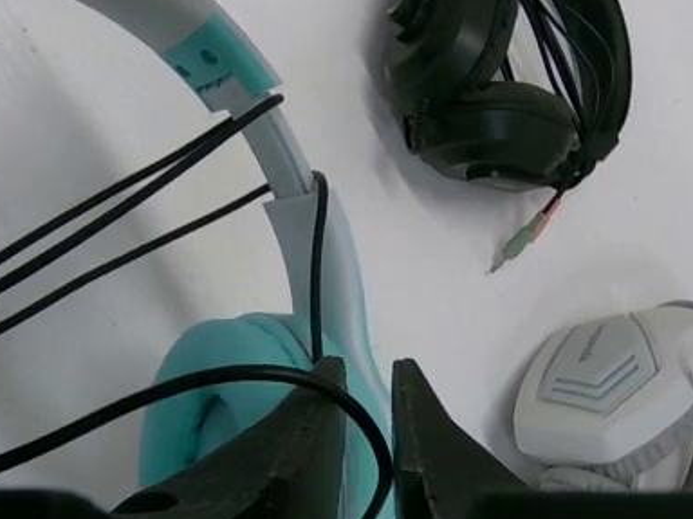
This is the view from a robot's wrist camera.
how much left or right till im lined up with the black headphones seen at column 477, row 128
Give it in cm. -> Probably 4.4 cm to the right.
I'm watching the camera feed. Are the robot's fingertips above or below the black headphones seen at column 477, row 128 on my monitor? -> In the camera image, the robot's fingertips are below the black headphones seen at column 477, row 128.
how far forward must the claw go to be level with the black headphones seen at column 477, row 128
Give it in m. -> 0.196 m along the approach axis.
